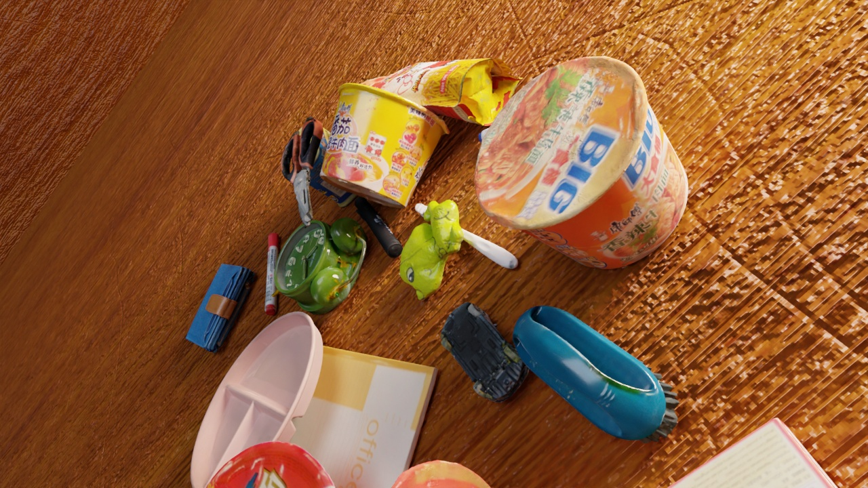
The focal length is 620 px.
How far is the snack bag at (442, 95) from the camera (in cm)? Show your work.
Opposite edges: (363, 82), (496, 116)
Actual size across the view ≈ 16.7 cm
Size in the image = √((496 − 363)² + (116 − 82)²) = 137 px
Depth = focal length × actual size ÷ size in the image = 620 × 16.7 ÷ 137 = 75.6 cm
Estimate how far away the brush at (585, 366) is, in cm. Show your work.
Opposite edges: (517, 320), (670, 432)
Actual size across the view ≈ 13.9 cm
Size in the image = √((670 − 517)² + (432 − 320)²) = 190 px
Depth = focal length × actual size ÷ size in the image = 620 × 13.9 ÷ 190 = 45.4 cm
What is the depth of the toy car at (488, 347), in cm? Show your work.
Opposite edges: (453, 311), (512, 395)
Actual size across the view ≈ 9.1 cm
Size in the image = √((512 − 453)² + (395 − 311)²) = 103 px
Depth = focal length × actual size ÷ size in the image = 620 × 9.1 ÷ 103 = 54.8 cm
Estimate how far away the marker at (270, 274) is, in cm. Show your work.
Opposite edges: (273, 232), (270, 316)
Actual size across the view ≈ 12.0 cm
Size in the image = √((273 − 270)² + (316 − 232)²) = 84 px
Depth = focal length × actual size ÷ size in the image = 620 × 12.0 ÷ 84 = 88.6 cm
